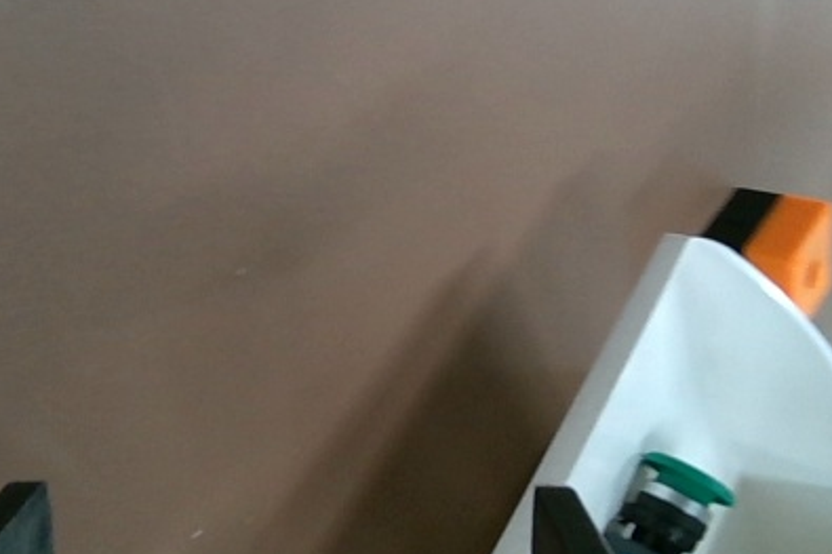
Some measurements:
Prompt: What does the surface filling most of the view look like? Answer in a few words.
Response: A plain, smooth brown surface

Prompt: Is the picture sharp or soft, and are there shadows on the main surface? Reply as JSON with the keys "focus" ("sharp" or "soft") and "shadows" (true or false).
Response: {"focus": "soft", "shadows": true}

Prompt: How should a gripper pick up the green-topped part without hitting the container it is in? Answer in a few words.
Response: Reach in from above, clear of the walls

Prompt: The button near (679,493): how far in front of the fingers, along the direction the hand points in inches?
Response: 7.1 in

